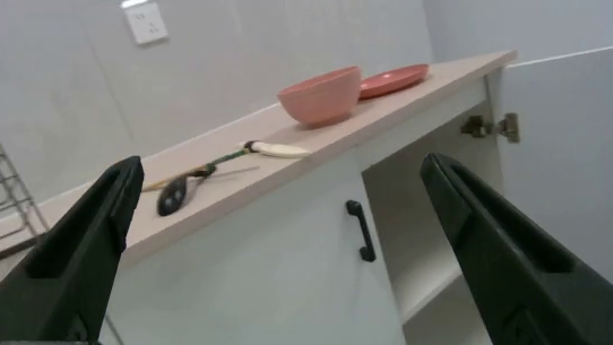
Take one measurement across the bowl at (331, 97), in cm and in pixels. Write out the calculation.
True span ≈ 12.9 cm
Edge pixels: (287, 112), (360, 88)
Apparent span = √((360 - 287)² + (112 - 88)²) = 77 px
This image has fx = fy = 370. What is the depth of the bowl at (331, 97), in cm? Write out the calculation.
Distance from the camera = focal length · true span / apparent span = 370 · 12.9 / 77 = 62.0 cm
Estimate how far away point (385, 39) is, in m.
1.390
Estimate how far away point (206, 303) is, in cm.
47.8
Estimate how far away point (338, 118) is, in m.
0.637
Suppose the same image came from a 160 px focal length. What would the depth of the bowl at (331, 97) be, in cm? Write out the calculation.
Distance from the camera = focal length · true span / apparent span = 160 · 12.9 / 77 = 26.8 cm
